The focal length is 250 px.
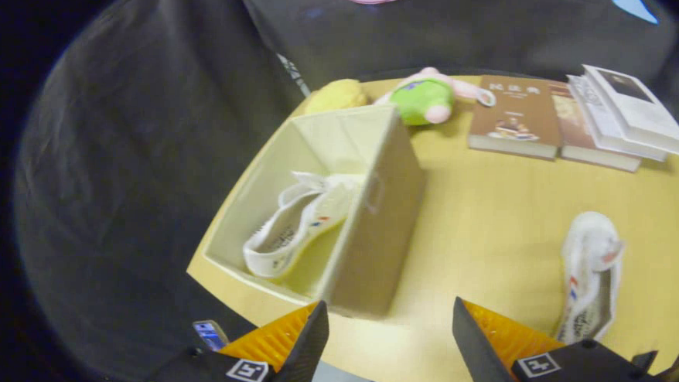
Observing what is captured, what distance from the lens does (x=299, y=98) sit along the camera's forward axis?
3.572 ft

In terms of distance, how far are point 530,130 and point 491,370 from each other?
1.472 ft

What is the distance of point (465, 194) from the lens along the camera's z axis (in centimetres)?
36.8

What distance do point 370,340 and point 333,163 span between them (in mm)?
330

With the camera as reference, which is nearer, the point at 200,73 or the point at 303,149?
the point at 303,149

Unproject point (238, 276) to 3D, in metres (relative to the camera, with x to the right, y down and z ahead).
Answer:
(-0.104, 0.092, 0.226)

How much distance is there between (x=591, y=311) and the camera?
0.147 meters

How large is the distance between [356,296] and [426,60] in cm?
83.7

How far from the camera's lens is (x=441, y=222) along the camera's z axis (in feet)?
1.168

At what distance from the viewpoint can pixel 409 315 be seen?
28.9 cm

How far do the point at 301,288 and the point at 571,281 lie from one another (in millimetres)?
386

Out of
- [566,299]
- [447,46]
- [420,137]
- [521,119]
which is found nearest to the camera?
[566,299]

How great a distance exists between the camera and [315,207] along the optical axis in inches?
13.06

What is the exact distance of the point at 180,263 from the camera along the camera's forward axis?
0.699 meters

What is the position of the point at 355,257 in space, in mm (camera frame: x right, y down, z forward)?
(13, 68, 220)

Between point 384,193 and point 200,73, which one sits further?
point 200,73

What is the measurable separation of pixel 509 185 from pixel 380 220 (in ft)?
0.795

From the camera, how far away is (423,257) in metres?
0.334

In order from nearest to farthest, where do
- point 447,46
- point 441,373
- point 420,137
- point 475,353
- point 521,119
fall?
point 475,353, point 441,373, point 521,119, point 420,137, point 447,46

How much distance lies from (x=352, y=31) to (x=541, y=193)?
2.699ft

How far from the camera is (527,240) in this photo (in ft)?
0.911

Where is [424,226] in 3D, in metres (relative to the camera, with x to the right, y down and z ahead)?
(0.128, 0.062, 0.363)

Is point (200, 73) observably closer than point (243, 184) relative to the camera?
No
